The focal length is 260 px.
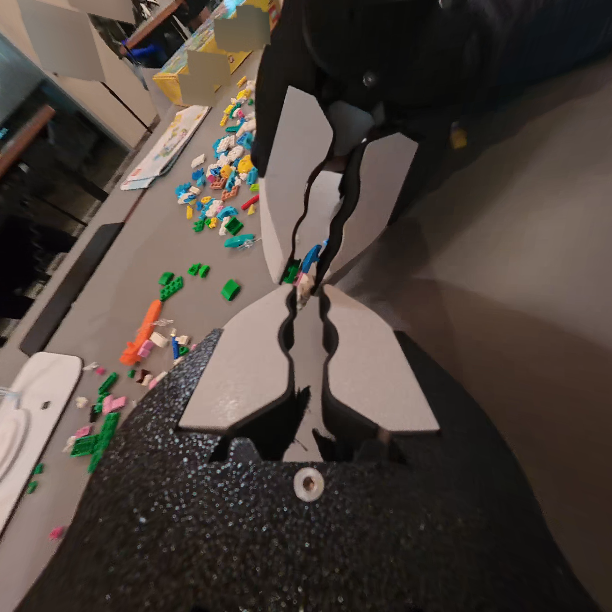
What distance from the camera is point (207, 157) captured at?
16.09 inches

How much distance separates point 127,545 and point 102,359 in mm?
328

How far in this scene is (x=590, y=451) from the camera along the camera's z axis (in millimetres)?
103

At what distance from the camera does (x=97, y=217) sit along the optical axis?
1.770 ft

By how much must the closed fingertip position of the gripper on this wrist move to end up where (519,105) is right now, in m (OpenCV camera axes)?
(0.155, -0.137, 0.043)

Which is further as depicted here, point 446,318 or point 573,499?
point 446,318

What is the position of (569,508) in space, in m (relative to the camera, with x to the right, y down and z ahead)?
(0.101, 0.078, 0.099)

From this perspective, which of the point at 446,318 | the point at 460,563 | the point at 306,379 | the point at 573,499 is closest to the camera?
the point at 460,563

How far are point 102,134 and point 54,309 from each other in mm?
4164

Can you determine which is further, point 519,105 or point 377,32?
point 519,105

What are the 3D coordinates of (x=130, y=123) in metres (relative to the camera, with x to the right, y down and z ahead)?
(-2.333, -2.426, 3.420)

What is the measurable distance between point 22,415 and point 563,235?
1.757 ft

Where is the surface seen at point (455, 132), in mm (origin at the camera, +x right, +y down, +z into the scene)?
(116, -135, 200)

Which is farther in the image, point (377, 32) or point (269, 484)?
point (377, 32)

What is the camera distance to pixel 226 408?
0.221ft

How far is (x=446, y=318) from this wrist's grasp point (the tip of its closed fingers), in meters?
0.083

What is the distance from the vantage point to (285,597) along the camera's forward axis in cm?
3.7

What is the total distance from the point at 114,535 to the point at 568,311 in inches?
7.20

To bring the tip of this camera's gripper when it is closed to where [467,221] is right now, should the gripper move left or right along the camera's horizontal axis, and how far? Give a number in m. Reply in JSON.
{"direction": "right", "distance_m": 0.105}

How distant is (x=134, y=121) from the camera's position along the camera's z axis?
3458 millimetres

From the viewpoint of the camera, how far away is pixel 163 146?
52.2cm

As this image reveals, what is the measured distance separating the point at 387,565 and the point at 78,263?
2.030 feet

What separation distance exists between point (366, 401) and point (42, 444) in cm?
37.7

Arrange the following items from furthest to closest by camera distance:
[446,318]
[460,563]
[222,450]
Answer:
[446,318], [222,450], [460,563]

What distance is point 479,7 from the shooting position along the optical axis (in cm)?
15.6

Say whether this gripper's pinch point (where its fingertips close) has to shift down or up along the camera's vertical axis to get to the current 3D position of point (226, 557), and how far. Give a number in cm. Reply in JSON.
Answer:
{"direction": "down", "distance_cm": 4.9}

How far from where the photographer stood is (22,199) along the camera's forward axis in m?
1.191
